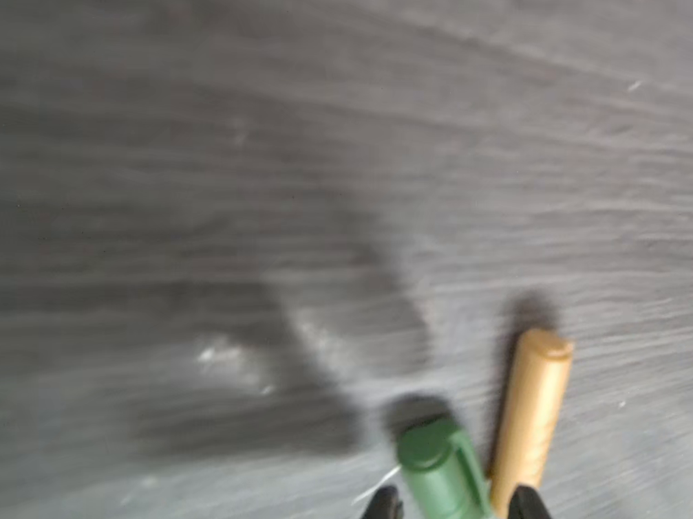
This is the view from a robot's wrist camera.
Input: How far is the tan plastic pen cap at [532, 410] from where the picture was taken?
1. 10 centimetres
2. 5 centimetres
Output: 1. 10 centimetres
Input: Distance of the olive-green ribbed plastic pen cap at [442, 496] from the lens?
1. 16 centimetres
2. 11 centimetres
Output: 2. 11 centimetres
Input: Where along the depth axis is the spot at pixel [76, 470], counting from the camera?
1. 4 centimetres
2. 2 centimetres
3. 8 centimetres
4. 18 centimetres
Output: 3. 8 centimetres
